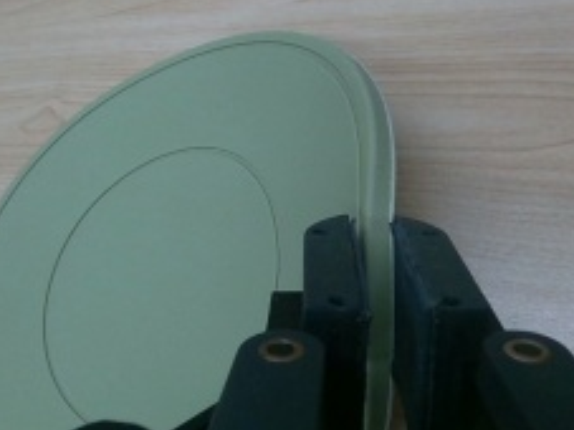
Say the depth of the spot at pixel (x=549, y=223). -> I'd say 5.1 in.
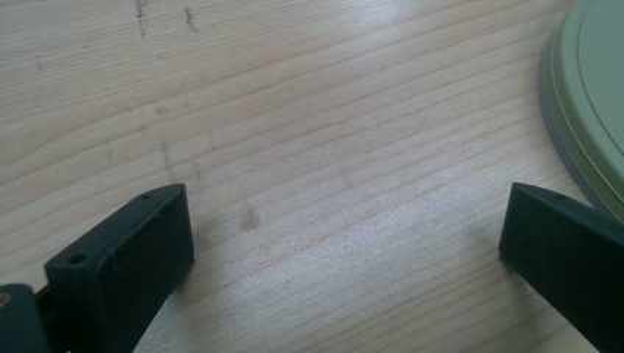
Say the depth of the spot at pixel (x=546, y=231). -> I'd say 2.8 in.
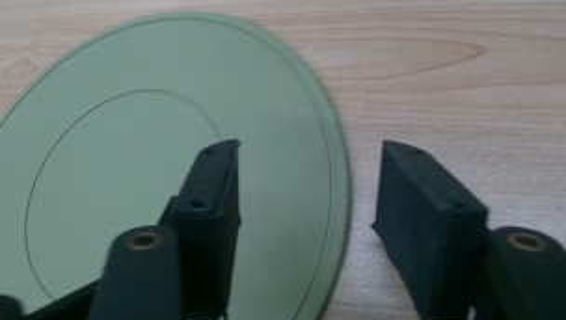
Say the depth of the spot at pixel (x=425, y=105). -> I'd say 5.2 in.
